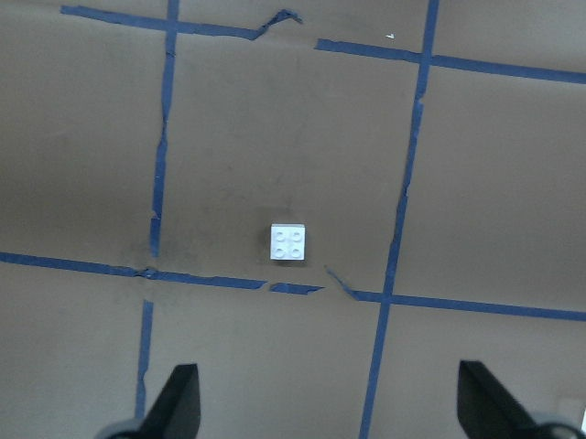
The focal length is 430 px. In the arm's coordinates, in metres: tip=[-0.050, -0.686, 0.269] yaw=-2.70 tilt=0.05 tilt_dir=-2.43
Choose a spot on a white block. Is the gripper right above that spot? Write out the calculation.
White block: at (287, 237)
Spot straight below the gripper: (296, 256)
Gap right in the picture ≈ -0.008 m
Gap up in the picture ≈ 0.018 m
Picture right, in the arm's axes = (cos(yaw), sin(yaw)) = (cos(-2.70), sin(-2.70)) = (-0.904, -0.427)
Picture up, in the arm's axes = (-sin(yaw), cos(yaw)) = (0.427, -0.904)
Move = gap right · picture right + gap up · picture up = -0.008 · (-0.904, -0.427) + 0.018 · (0.427, -0.904) = (0.015, -0.013) m
New position = tip + move = (-0.050, -0.686) + (0.015, -0.013) = (-0.035, -0.699) m
Length of the move = √(0.015² + (-0.013)²) = 0.01985 m
Lined up (within 0.02 m)? 0.01985 < 0.02, so yes
